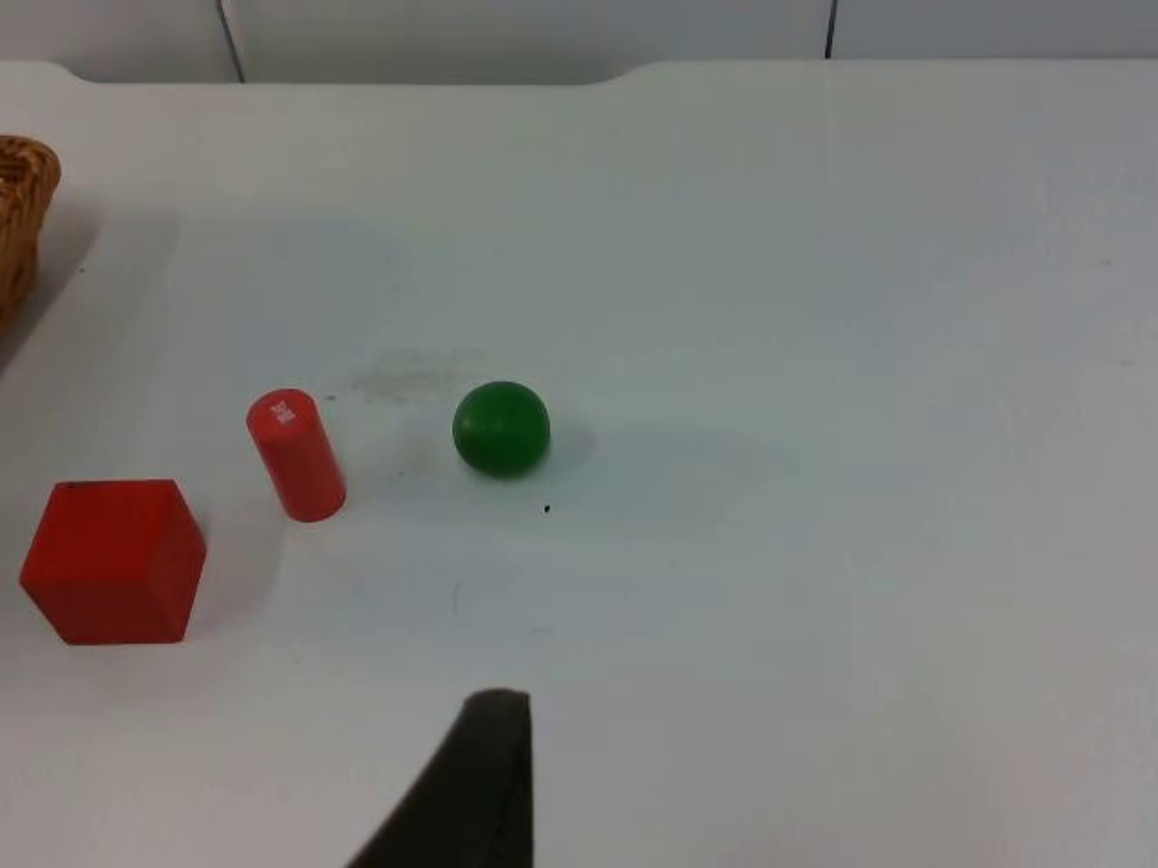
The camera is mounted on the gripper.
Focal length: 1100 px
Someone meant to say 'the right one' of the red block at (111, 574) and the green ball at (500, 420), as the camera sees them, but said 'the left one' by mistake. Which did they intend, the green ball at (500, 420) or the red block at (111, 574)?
the green ball
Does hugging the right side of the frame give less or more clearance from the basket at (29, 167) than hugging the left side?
more
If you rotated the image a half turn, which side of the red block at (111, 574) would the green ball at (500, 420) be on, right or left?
left
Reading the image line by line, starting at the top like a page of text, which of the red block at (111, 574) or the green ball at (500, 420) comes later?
the red block
